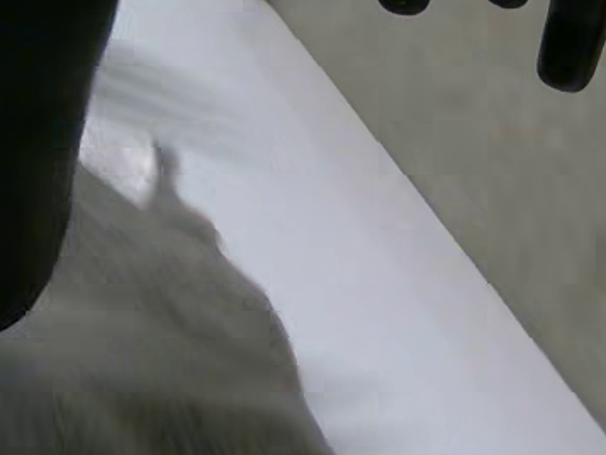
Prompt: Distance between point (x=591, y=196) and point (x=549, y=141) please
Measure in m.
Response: About 0.073 metres

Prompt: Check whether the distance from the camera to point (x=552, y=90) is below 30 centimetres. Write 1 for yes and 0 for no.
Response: 0

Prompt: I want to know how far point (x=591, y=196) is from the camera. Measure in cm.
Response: About 60.8 centimetres

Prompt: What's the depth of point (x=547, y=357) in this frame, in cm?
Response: About 61.1 centimetres

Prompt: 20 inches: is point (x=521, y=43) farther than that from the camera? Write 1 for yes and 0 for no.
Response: 1

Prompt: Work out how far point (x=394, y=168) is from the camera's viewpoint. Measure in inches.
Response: About 29.5 inches

